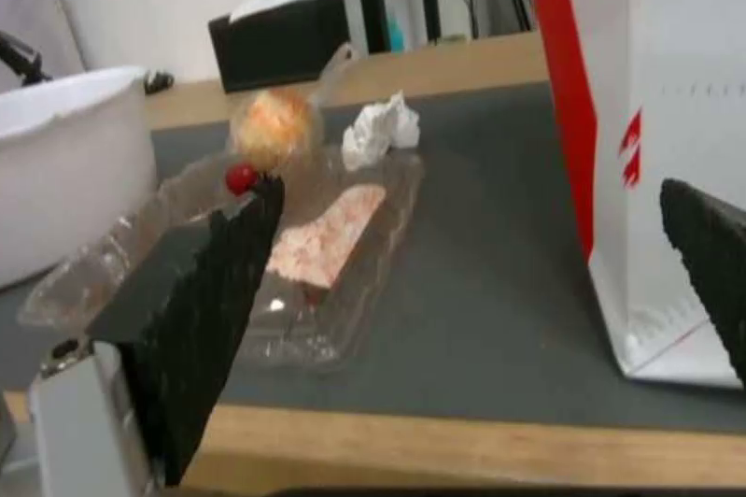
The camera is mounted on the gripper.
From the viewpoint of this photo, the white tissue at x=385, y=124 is 44 cm away.
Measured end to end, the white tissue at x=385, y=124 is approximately 8 cm.
